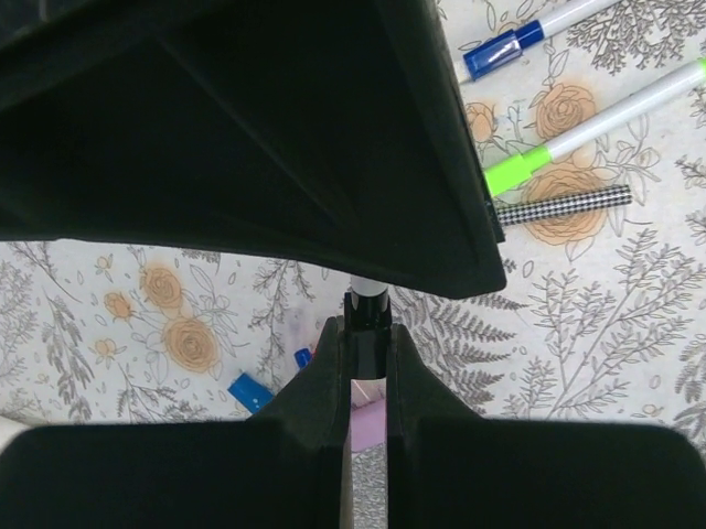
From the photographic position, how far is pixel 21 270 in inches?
13.08

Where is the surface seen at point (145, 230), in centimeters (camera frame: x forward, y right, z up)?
(8.1, -3.4, 0.6)

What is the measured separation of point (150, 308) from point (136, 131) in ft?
0.864

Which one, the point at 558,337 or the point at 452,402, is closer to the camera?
the point at 452,402

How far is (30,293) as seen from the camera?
336 mm

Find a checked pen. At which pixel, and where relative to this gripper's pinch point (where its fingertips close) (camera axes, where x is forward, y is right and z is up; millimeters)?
(563, 205), offset (65, 91, 48)

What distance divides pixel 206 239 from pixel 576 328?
21.2 centimetres

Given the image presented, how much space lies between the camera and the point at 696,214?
20.7 centimetres

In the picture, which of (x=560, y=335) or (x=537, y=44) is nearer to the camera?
(x=537, y=44)

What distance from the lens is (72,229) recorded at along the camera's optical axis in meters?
0.075

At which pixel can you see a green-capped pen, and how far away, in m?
(605,121), 0.201 m

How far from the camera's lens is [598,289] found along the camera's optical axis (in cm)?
22.9

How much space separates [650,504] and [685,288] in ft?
0.771

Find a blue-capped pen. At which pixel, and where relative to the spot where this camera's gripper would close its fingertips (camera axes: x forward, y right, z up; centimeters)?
[512,45], offset (4.8, 6.1, 11.3)

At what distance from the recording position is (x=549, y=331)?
0.796 ft

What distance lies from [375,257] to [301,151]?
0.101ft

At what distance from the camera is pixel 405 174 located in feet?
0.252

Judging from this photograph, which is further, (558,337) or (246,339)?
(246,339)

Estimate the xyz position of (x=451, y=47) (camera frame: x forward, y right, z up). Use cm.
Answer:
(21.6, 4.6, 9.9)

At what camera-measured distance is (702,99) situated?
7.63 inches

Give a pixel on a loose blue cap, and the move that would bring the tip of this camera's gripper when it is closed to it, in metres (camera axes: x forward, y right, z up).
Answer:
(248,390), offset (0.147, -0.071, -0.058)
